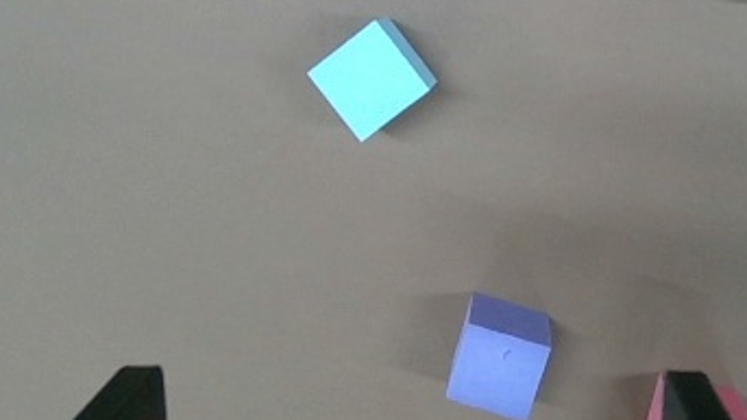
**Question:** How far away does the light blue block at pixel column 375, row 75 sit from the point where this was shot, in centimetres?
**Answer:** The light blue block at pixel column 375, row 75 sits about 57.0 cm away.

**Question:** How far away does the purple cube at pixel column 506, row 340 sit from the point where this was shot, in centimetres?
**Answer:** The purple cube at pixel column 506, row 340 sits about 59.0 cm away.

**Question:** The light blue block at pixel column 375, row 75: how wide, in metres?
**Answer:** 0.066 m or so.

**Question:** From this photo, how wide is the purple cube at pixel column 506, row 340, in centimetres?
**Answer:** My estimate is 6.3 cm.

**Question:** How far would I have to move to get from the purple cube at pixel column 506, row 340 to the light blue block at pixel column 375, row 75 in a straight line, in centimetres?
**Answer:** Best guess: 20.7 cm.

